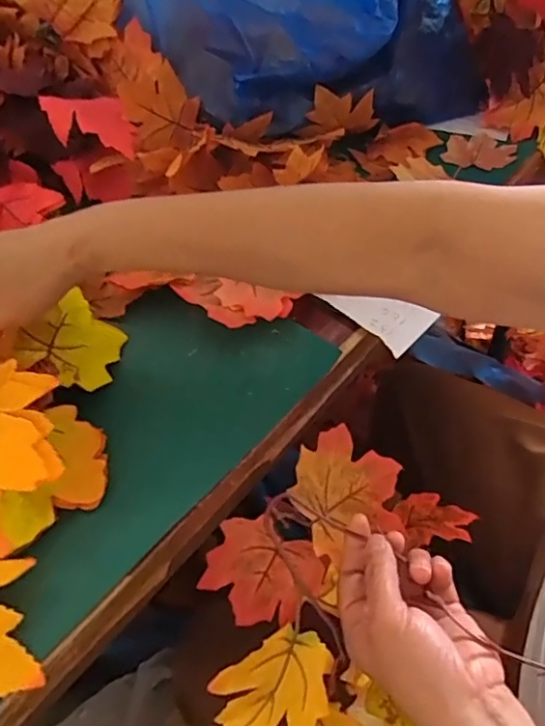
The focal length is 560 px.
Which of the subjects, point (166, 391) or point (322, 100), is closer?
point (166, 391)

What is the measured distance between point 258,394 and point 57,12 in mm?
426

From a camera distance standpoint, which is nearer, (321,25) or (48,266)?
(48,266)

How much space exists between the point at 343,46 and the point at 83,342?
12.76 inches

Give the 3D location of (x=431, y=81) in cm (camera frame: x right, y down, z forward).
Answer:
(17.8, -31.6, 56.8)

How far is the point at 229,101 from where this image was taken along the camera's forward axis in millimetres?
536

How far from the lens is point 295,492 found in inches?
16.34

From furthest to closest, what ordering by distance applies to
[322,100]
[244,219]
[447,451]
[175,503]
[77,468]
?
[447,451], [322,100], [175,503], [77,468], [244,219]

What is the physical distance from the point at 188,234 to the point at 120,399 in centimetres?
14.6

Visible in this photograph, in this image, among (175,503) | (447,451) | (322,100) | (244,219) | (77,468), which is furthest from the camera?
(447,451)

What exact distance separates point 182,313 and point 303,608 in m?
0.228

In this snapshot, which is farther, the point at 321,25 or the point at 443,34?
the point at 443,34

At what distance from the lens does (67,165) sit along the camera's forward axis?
55.4 cm

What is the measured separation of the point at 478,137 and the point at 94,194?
0.414 m

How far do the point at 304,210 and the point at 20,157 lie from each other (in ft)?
1.198

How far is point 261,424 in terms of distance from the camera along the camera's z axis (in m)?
0.430

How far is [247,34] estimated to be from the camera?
484mm

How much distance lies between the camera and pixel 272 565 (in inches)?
17.14

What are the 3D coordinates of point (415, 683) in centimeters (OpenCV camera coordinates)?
(8.1, 17.0, 31.7)

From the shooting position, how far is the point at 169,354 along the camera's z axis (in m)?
0.438

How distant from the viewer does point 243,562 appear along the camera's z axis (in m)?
0.435

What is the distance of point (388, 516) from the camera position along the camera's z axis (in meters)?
0.416

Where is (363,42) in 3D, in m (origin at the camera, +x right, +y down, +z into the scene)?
(0.080, -0.280, 0.448)
